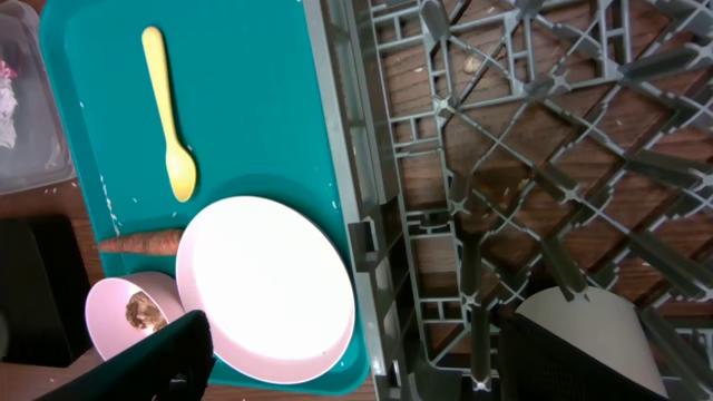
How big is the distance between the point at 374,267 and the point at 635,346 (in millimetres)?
150

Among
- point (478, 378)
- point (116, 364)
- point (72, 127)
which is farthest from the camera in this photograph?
point (72, 127)

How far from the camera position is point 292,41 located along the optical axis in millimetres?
292

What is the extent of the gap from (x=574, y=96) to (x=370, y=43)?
139mm

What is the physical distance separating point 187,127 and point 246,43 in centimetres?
10.0

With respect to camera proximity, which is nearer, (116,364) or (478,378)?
(116,364)

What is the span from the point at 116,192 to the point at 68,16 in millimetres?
181

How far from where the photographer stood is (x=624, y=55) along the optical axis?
0.22 m

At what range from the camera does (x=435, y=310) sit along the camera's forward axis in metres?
0.29

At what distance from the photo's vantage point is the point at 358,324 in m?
0.32

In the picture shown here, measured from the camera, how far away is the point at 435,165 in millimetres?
275

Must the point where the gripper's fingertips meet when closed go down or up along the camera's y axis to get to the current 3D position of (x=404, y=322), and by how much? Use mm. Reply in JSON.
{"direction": "down", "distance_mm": 54}

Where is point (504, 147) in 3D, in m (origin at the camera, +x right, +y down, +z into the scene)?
(0.108, -0.037, 0.257)

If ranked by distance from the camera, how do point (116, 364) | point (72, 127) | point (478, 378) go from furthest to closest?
point (72, 127)
point (478, 378)
point (116, 364)

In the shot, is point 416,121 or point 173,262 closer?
point 416,121

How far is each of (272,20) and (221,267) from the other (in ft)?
0.77

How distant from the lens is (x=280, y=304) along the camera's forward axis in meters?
0.35

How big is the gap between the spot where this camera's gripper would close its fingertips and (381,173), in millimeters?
152

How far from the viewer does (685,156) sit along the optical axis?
0.23m

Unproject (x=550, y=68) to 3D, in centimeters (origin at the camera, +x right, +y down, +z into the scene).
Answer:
(12.9, -8.5, 23.3)

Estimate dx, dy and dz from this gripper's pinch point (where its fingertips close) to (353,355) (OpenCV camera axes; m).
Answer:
(0.001, 0.111, 0.240)

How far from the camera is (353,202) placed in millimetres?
199

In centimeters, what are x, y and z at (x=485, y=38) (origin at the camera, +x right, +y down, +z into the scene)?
(8.9, -10.8, 24.2)

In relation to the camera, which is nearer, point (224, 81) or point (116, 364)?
point (116, 364)

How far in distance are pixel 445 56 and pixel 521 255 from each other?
0.509ft

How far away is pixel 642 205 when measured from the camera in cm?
23.9

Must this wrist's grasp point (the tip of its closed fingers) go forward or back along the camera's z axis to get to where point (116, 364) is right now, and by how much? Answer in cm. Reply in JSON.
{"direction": "back", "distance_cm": 3.0}
